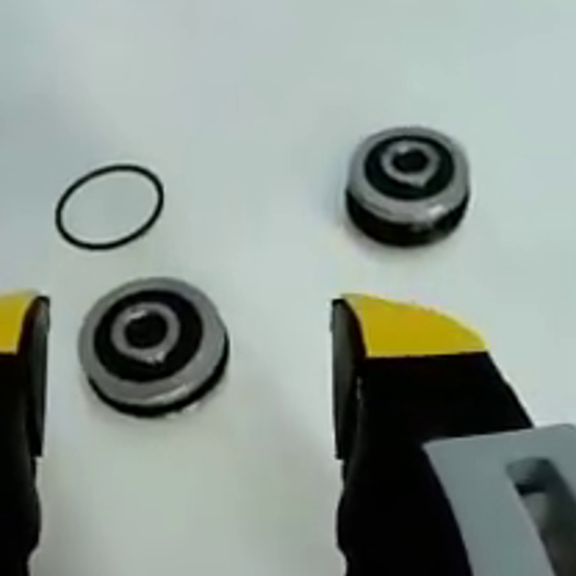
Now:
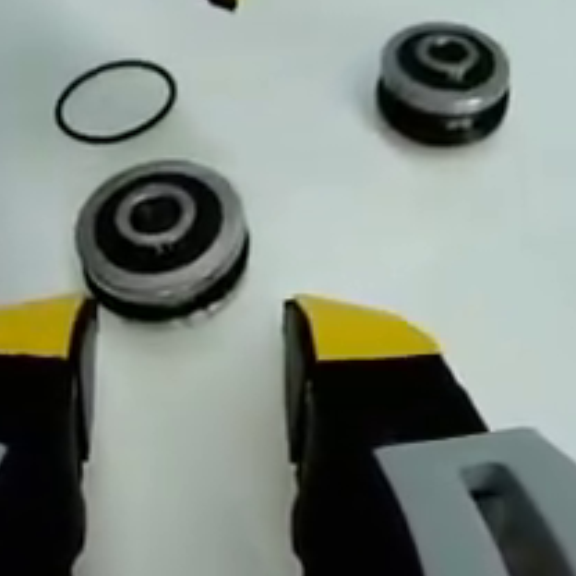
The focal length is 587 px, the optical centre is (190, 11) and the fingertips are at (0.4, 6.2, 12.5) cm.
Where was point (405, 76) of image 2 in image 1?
[370, 187]
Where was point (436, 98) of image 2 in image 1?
[399, 208]
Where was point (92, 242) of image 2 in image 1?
[92, 353]
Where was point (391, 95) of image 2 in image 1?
[358, 204]
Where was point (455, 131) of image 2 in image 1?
[420, 233]
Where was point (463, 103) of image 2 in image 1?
[425, 212]
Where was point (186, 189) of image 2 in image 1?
[171, 307]
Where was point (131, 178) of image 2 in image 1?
[123, 295]
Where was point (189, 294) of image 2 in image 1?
[179, 395]
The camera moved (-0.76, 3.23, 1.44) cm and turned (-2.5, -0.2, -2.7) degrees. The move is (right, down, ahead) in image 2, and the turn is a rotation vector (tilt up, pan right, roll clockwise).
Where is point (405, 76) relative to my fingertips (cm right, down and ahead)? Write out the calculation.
In image 1: (370, 187)
Lens distortion: too large to triangulate
Depth ≈ 16.5 cm
Right of the camera ≈ 6.4 cm
Down from the camera ≈ 1.9 cm
From the fingertips = (right, down, depth) - fingertips = (6.4, 1.9, 16.5) - (0.4, 6.2, 12.5) = (6.0, -4.3, 4.0) cm
Would the fingertips close on that exact spot? no
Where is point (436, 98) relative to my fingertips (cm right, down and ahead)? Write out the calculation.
In image 1: (399, 208)
Lens distortion: too large to triangulate
Depth ≈ 15.5 cm
Right of the camera ≈ 7.0 cm
Down from the camera ≈ 2.5 cm
From the fingertips = (right, down, depth) - fingertips = (7.0, 2.5, 15.5) - (0.4, 6.2, 12.5) = (6.6, -3.7, 3.0) cm
Would the fingertips close on that exact spot? no
